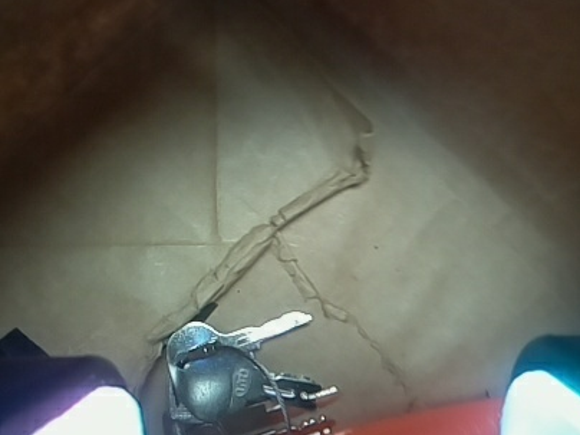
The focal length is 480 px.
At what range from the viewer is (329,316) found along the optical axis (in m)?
0.168

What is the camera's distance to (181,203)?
0.167 m

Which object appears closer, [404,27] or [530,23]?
[530,23]

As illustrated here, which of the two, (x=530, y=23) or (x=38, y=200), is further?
(x=38, y=200)

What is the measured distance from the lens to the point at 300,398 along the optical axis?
0.537 ft

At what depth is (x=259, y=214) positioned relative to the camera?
168 millimetres

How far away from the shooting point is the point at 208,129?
0.170m

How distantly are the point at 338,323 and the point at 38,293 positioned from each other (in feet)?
0.341

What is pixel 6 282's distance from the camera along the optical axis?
16.0cm

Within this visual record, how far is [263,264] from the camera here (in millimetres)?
167

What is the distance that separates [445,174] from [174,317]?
0.109 meters

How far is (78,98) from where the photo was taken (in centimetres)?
16.9

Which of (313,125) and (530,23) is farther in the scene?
(313,125)

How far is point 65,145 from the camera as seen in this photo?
0.547 feet

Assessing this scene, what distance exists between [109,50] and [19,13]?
0.033 meters

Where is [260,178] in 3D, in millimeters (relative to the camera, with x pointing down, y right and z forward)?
(-14, -11, 170)

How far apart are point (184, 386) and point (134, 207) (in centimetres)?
6.4

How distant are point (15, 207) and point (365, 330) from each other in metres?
0.130

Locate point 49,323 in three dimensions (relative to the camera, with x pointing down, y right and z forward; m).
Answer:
(0.036, -0.082, 0.159)

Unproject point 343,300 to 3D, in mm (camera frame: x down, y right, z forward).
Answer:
(30, 19, 168)

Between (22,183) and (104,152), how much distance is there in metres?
0.030
